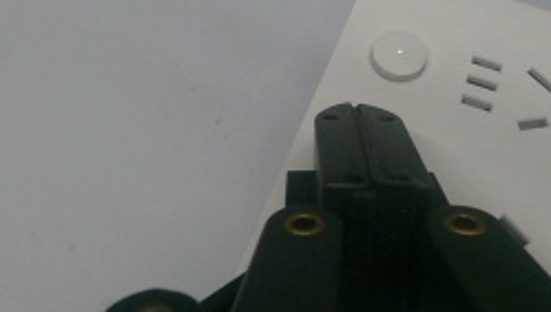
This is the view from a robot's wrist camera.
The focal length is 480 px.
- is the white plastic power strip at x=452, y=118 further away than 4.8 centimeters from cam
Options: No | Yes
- Yes
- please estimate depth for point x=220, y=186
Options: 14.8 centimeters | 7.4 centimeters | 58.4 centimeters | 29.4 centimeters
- 14.8 centimeters
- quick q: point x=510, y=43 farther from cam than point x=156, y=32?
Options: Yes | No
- No
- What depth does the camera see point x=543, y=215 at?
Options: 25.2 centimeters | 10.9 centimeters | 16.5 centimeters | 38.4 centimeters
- 10.9 centimeters
